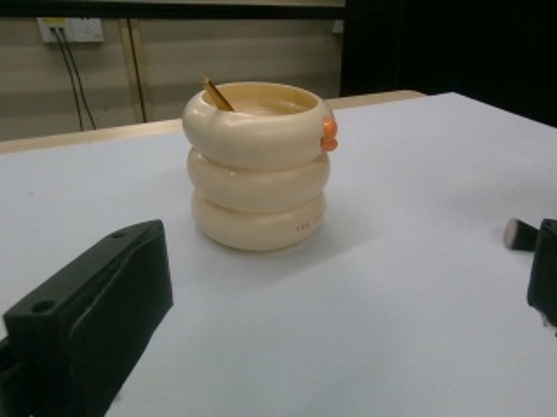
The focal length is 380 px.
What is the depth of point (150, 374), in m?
0.188
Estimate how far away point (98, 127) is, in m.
1.382
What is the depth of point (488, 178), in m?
0.406
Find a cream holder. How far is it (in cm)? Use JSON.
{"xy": [256, 160], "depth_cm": 22.8}
